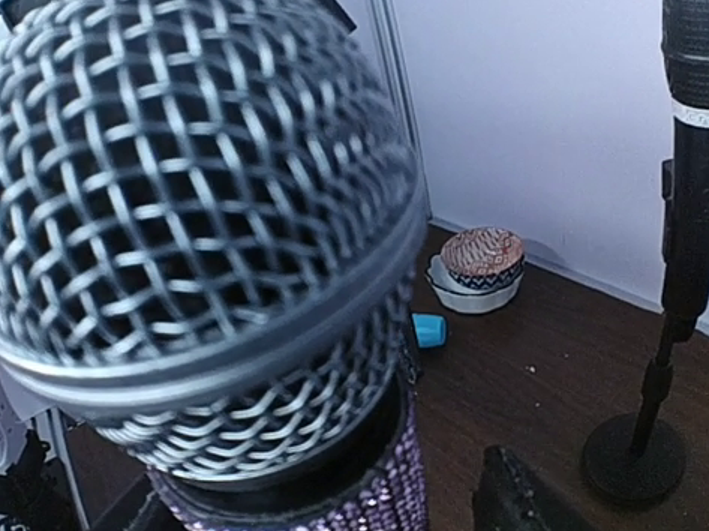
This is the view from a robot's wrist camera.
Compared with the jaws, the glitter mic located at (189, 200) is off to the left.
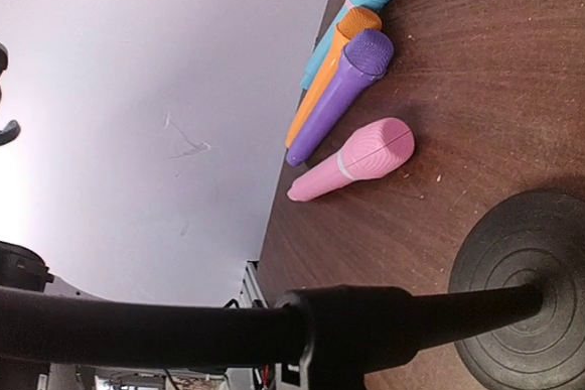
Compared with the jaws, the microphone located at (367, 55) is off to the right.
